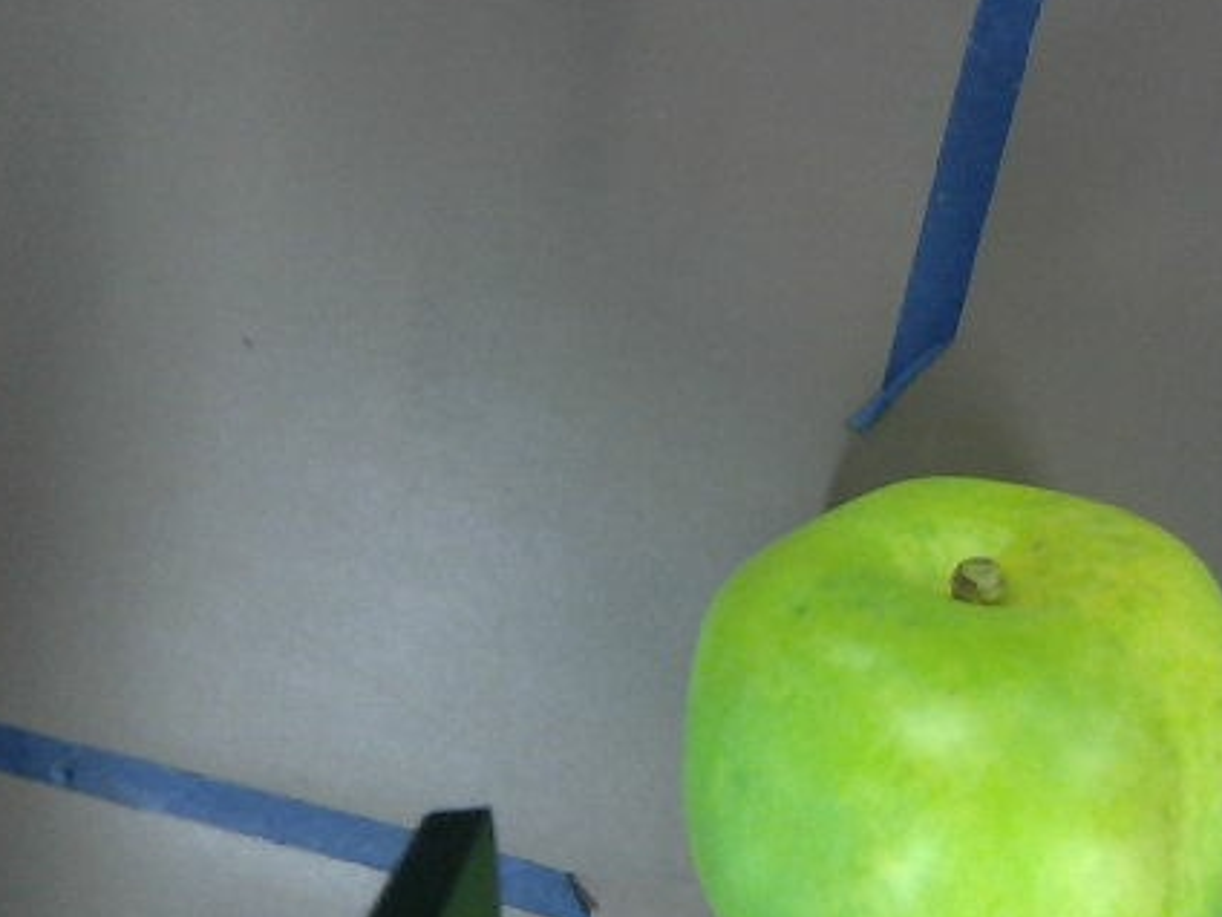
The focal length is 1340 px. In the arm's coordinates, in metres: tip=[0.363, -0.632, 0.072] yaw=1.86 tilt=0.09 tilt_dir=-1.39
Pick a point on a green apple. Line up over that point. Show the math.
Green apple: at (975, 780)
Spot straight below the gripper: (897, 827)
Offset right in the picture ≈ 0.009 m
Offset up in the picture ≈ 0.006 m
Picture right, in the arm's axes = (cos(yaw), sin(yaw)) = (cos(1.86), sin(1.86)) = (-0.285, 0.958)
Picture up, in the arm's axes = (-sin(yaw), cos(yaw)) = (-0.958, -0.285)
Move = offset right × picture right + offset up × picture up = 0.009 × (-0.285, 0.958) + 0.006 × (-0.958, -0.285) = (-0.008, 0.007) m
New position = tip + move = (0.363, -0.632) + (-0.008, 0.007) = (0.355, -0.625) m
Distance to move = √((-0.008)² + 0.007²) = 0.011 m
Already lined up (within 0.02 m)? 0.011 < 0.02, so yes
